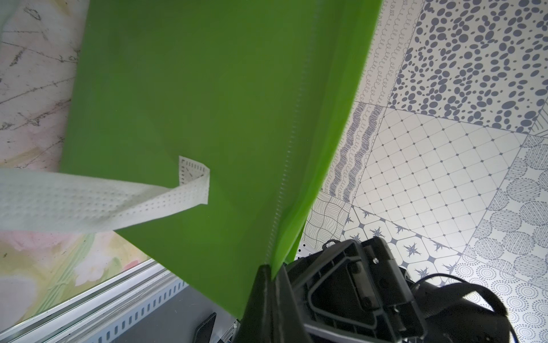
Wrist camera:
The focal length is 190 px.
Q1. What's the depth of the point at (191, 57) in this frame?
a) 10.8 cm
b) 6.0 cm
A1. a)

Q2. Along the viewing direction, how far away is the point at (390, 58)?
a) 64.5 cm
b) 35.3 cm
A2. a)

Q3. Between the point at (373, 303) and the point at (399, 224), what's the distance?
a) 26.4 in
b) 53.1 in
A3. a)

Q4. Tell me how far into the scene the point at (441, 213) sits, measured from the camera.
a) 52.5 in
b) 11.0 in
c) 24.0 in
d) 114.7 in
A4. c)

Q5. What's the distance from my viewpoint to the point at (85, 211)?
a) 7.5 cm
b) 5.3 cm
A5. a)

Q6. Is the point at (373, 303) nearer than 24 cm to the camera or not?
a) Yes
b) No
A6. a)

